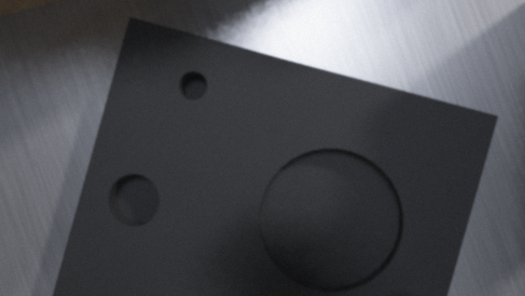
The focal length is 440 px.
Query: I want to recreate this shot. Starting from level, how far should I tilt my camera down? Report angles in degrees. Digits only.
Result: 86
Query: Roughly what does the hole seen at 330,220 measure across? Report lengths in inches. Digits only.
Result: 1.8
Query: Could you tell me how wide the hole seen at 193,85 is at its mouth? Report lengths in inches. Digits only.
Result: 0.4
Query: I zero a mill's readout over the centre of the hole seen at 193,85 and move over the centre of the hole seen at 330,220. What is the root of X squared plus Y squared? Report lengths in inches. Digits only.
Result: 2.4
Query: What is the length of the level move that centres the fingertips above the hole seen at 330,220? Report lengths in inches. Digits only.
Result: 1.2
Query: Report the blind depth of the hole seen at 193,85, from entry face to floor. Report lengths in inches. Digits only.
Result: 0.3
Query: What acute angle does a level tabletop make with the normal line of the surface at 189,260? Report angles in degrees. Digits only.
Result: 90
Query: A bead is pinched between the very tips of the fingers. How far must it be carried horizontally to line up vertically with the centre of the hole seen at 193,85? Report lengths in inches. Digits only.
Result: 2.6
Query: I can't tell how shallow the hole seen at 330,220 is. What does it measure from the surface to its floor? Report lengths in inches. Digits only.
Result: 0.2
